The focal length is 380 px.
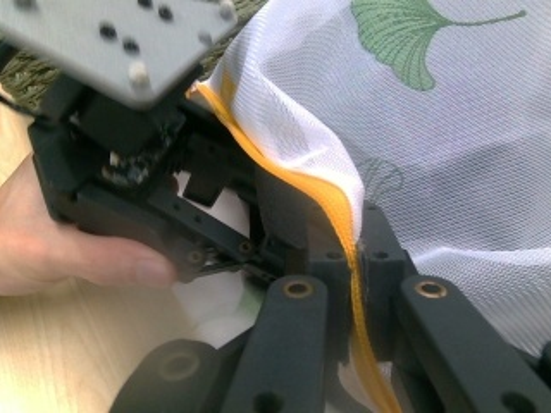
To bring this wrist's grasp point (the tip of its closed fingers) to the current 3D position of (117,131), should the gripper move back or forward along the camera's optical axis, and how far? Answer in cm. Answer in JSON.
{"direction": "forward", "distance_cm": 2.2}

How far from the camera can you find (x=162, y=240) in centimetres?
15.0

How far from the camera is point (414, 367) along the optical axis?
0.215 ft

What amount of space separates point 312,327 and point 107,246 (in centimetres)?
11.8

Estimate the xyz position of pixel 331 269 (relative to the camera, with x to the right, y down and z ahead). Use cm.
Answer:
(1.2, 1.3, 7.8)

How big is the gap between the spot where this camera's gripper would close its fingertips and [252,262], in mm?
64

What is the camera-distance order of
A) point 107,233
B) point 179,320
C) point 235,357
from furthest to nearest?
point 179,320, point 107,233, point 235,357

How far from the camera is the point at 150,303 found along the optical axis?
246 mm

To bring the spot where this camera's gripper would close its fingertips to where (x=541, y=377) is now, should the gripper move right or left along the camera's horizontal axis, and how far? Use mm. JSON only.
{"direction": "right", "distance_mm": 20}

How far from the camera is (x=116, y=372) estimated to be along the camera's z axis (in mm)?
227

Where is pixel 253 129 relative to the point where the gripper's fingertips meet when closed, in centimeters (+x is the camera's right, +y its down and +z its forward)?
(-2.5, -2.9, -0.2)

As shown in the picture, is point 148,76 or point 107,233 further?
point 107,233

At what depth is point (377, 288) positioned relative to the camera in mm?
76

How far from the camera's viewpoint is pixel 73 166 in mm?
143

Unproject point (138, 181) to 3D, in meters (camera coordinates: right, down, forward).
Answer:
(-0.052, -0.010, 0.148)

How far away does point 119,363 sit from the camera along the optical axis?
22.9 cm

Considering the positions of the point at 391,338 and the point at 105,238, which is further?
the point at 105,238

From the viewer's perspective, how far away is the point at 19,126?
0.360 m

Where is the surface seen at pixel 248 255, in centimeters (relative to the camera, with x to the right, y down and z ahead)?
(-1.1, 2.1, 16.5)

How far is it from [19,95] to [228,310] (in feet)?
0.615

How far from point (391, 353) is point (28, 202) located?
16.1 centimetres

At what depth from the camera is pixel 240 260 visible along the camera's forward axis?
165 mm

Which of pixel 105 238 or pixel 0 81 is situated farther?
pixel 0 81

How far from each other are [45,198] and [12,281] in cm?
5.0

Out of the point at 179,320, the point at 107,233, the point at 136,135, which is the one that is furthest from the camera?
the point at 179,320

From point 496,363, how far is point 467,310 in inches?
0.47

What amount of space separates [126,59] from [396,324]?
99mm
